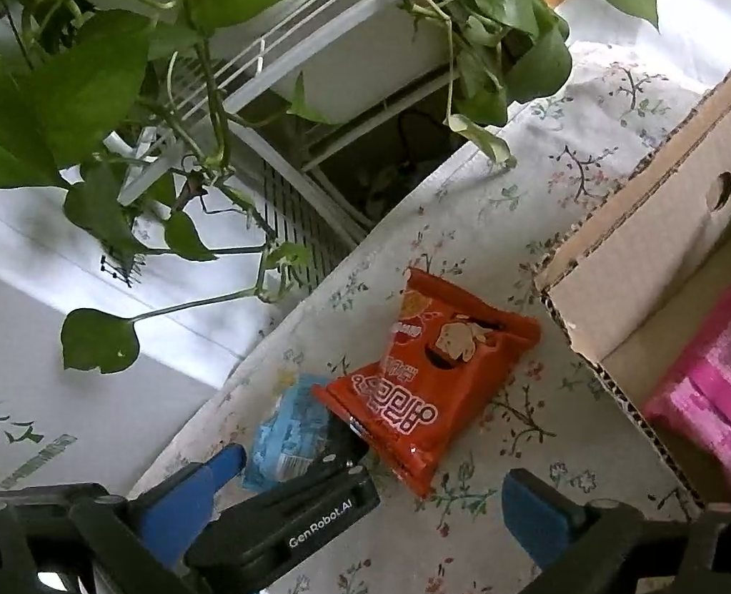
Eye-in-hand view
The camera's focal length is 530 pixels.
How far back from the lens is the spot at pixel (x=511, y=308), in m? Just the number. 0.278
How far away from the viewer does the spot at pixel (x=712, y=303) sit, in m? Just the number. 0.196
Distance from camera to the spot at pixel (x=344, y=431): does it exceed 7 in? yep
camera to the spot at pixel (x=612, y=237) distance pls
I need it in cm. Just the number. 17.0
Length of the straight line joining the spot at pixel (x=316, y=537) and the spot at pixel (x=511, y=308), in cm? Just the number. 15.5
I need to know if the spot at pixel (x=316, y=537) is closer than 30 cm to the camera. yep
